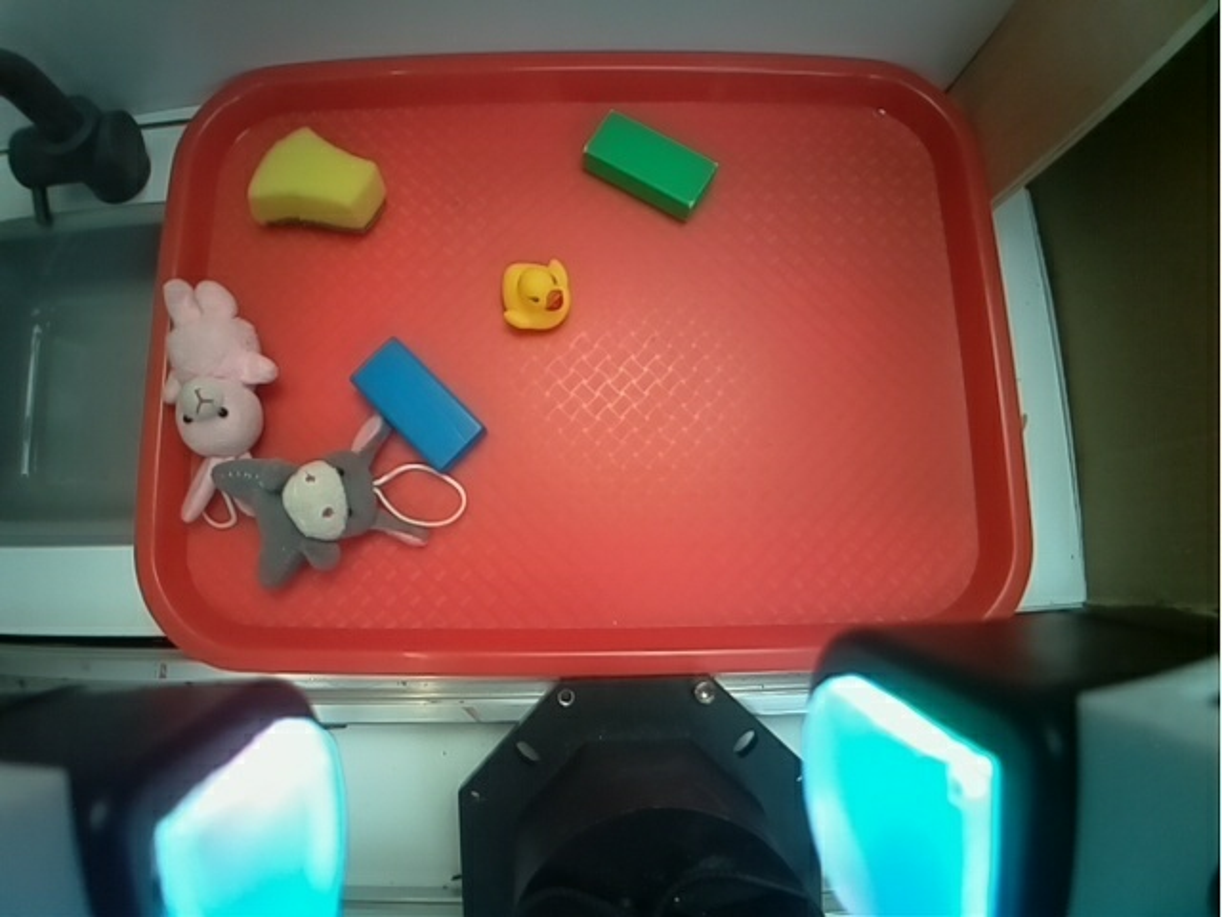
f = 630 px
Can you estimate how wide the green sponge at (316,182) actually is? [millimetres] Looks like 39 millimetres.
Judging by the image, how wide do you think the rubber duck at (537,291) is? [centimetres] That'd be about 3.0 centimetres.
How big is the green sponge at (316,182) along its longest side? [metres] I'd guess 0.060 metres.
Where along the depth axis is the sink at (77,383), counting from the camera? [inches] It's 12.2 inches away.
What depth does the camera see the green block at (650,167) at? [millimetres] 293 millimetres.
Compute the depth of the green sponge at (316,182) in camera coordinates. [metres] That's 0.279 metres.
